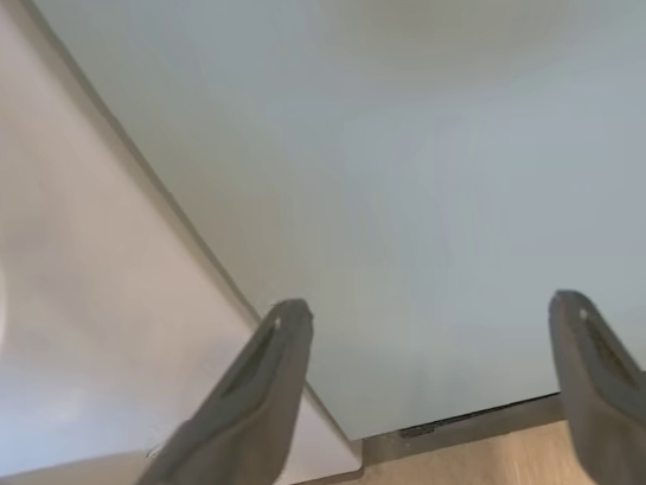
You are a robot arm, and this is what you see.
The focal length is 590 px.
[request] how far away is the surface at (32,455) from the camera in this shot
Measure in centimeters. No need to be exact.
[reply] Somewhere near 51 cm.
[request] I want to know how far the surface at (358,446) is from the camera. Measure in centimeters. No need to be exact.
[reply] Close to 52 cm.
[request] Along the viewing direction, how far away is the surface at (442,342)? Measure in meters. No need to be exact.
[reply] 0.40 m or so.
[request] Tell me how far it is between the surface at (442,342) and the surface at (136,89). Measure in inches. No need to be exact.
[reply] I'd say 10 in.
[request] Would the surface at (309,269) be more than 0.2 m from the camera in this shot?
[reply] Yes.
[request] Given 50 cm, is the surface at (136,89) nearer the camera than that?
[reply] Yes.
